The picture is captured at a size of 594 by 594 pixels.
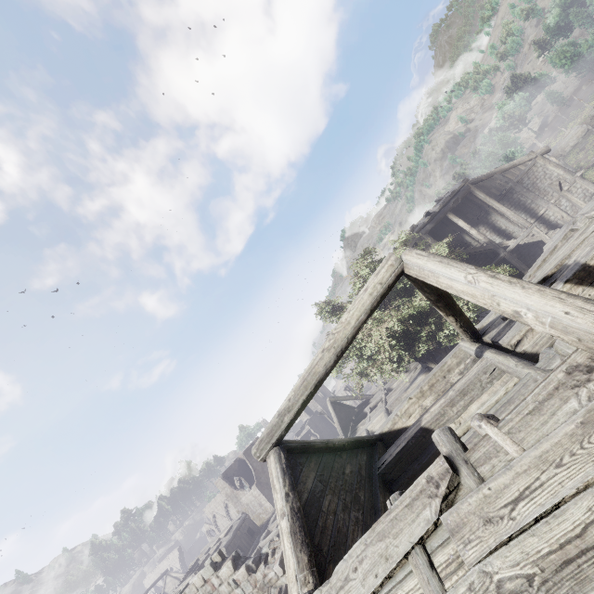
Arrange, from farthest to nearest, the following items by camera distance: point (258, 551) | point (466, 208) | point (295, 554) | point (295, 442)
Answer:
point (258, 551) → point (466, 208) → point (295, 442) → point (295, 554)

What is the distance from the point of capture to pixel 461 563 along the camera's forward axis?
8.68 feet

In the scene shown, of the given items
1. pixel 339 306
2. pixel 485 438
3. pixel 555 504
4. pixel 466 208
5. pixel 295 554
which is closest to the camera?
pixel 555 504

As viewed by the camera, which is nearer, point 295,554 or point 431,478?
point 431,478

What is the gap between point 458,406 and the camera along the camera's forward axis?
7.12 meters

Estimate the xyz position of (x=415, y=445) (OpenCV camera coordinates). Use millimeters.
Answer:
(2910, 3641, 7305)

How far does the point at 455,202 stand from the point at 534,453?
75.0 feet

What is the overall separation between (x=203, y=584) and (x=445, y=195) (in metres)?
26.3

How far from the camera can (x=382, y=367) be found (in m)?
17.3

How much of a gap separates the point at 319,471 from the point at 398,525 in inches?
146

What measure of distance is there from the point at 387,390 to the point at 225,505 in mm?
36273

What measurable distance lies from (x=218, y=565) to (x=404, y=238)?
17.9 m

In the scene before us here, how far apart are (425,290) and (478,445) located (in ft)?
11.3

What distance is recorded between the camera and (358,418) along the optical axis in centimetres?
2838

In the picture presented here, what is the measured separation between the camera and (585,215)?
27.6 ft

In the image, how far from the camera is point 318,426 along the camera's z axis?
56.9m

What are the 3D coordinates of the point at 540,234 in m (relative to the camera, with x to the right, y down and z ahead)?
(16.46, -4.23, 20.06)

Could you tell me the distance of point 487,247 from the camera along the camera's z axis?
21094 millimetres

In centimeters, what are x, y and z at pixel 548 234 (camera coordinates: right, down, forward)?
(1689, -422, 1998)

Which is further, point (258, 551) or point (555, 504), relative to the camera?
point (258, 551)

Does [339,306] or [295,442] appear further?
[339,306]

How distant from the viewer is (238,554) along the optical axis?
11.8m

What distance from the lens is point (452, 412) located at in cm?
714
